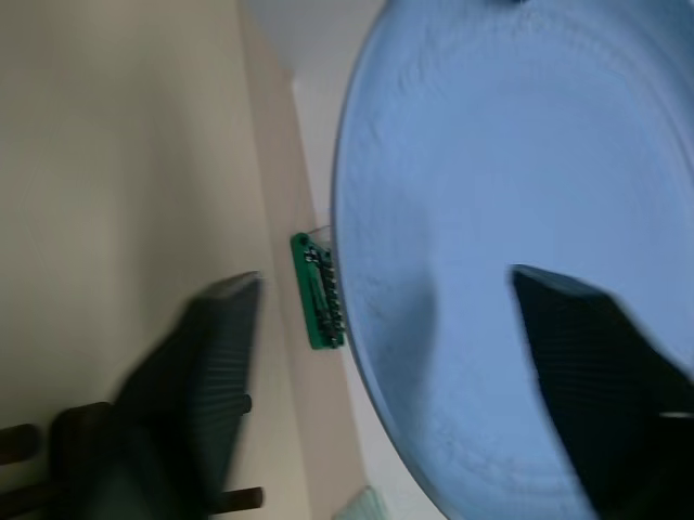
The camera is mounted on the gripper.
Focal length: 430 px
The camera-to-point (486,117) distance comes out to 13cm.
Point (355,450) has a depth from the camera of 58cm.
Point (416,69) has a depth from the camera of 12cm.
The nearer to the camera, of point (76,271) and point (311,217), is point (76,271).
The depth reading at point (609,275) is 15cm.
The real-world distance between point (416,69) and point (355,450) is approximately 56cm.
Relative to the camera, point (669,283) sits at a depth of 17cm.
